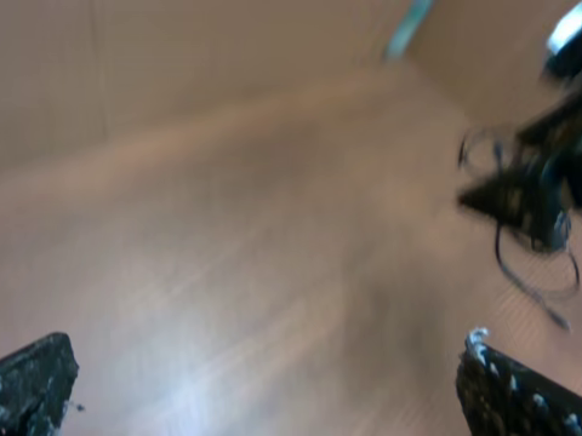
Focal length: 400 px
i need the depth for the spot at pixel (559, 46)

9.8 inches

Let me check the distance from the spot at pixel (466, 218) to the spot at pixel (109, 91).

25.0 inches

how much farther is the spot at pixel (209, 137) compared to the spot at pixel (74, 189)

5.0 inches

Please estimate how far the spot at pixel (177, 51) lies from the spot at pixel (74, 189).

9.7 inches

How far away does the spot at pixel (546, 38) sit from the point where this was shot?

29.8 inches

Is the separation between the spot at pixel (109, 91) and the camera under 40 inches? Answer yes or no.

yes

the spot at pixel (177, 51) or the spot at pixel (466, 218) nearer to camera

the spot at pixel (177, 51)

